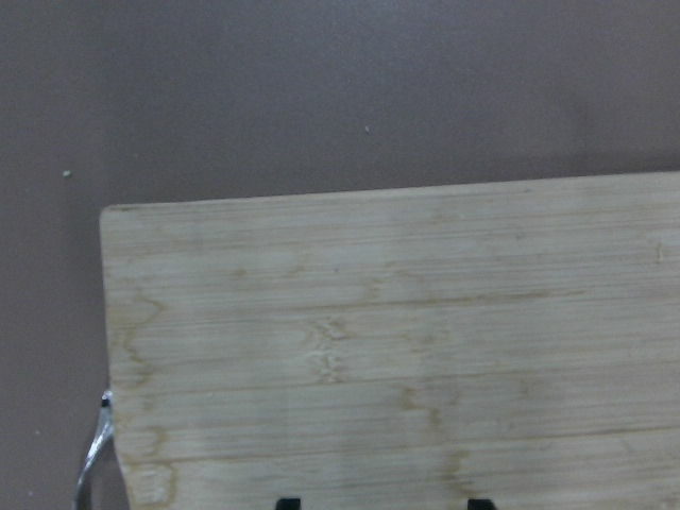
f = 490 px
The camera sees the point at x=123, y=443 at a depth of 6.7 in.
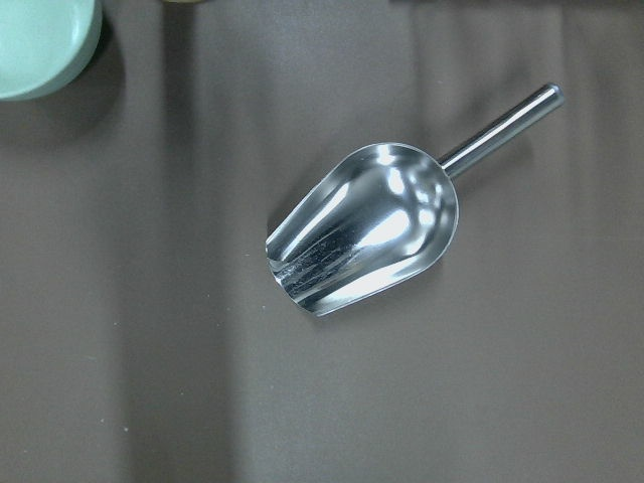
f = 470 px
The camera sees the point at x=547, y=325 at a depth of 15.0 in.
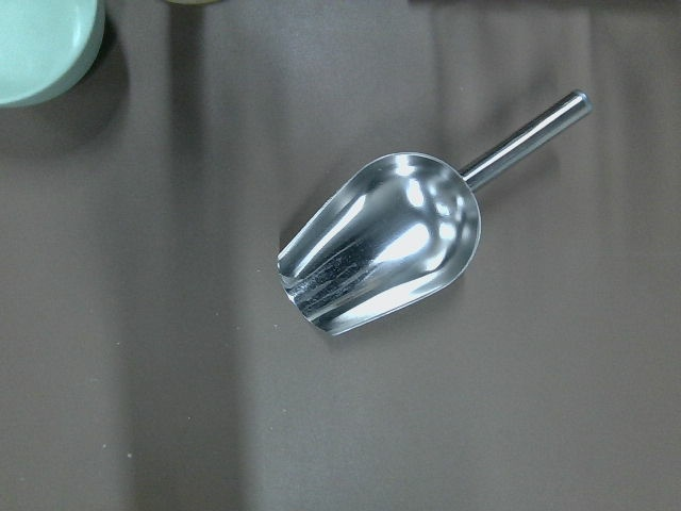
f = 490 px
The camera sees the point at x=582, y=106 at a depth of 12.7 in.
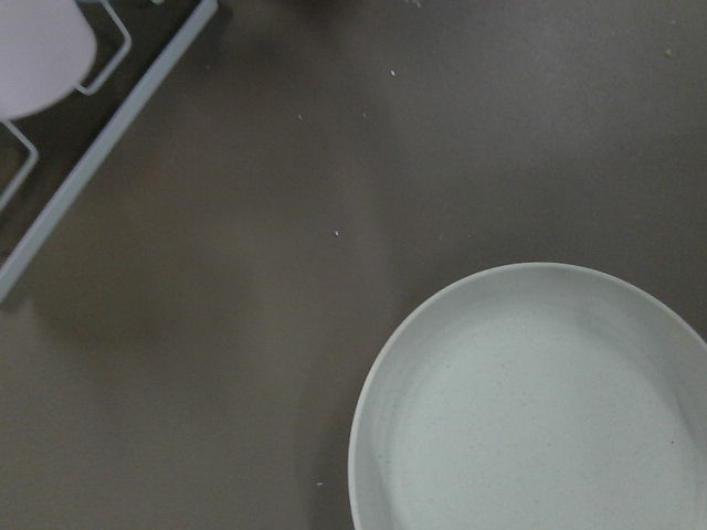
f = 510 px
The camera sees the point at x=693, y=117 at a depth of 12.6 in.
